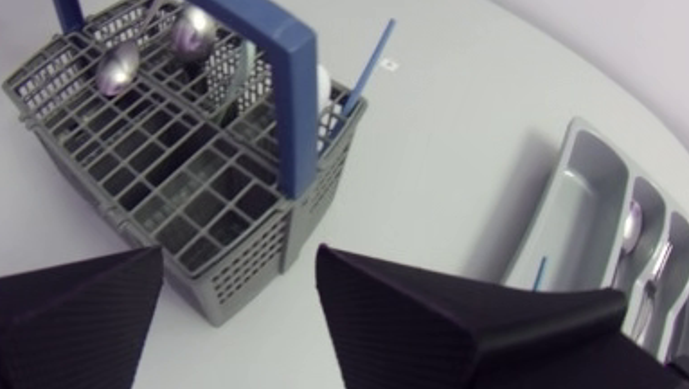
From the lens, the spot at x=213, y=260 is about 176mm away.
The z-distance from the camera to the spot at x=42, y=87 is 213mm.
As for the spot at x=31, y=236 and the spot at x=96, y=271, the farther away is the spot at x=31, y=236.
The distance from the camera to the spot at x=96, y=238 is 288mm.
